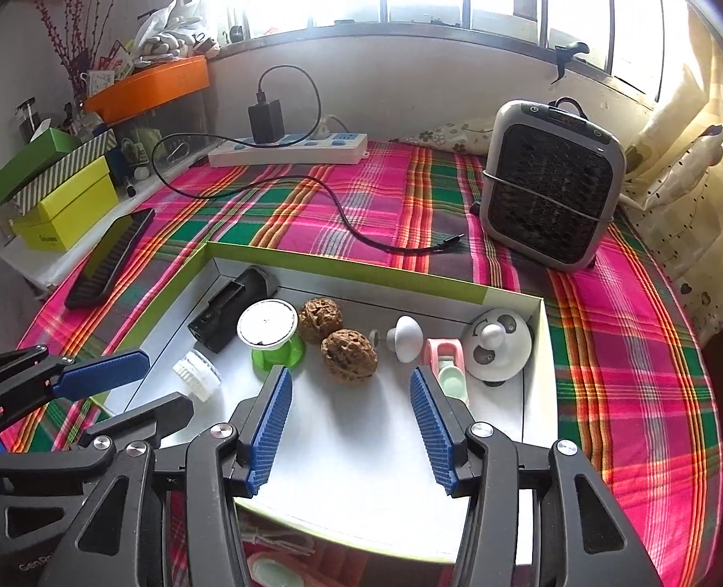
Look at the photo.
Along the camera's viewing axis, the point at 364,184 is 33.4 cm out.
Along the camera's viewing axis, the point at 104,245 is 26.4 cm out.
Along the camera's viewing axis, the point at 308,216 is 28.6 cm out.
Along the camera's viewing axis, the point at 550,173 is 18.4 cm out.
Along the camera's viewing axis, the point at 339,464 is 13.2 cm out.
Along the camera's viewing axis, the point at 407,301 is 19.0 cm out.
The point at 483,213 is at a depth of 24.4 cm.
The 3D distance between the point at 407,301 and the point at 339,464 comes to 10.7 cm.
